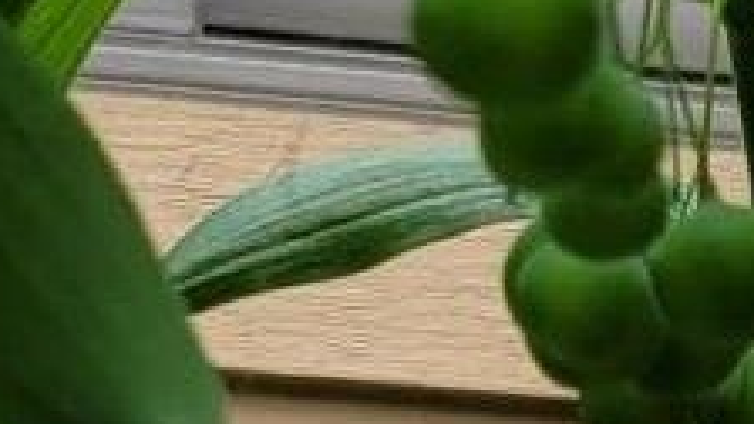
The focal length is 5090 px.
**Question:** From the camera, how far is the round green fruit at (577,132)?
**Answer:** ~13.6 in

